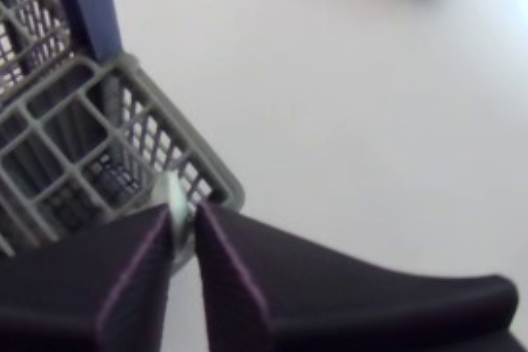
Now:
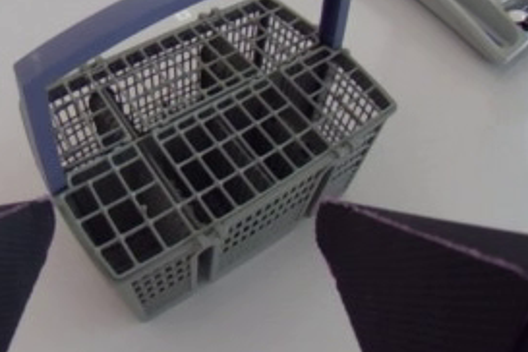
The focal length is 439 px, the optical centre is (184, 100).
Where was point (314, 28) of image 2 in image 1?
[60, 11]
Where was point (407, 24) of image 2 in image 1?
out of view
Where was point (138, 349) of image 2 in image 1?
out of view
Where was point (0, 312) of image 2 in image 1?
on the gripper
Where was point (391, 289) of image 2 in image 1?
on the gripper
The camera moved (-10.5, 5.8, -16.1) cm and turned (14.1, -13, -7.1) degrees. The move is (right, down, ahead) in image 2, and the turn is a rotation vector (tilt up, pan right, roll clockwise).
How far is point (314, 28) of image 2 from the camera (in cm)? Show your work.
Same point in image 1: (60, 11)
Lens distortion: too large to triangulate
Depth by eye ~ 32.1 cm
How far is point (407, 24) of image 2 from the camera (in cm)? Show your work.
Same point in image 1: out of view, so can't triangulate
Depth by eye ~ 51.3 cm
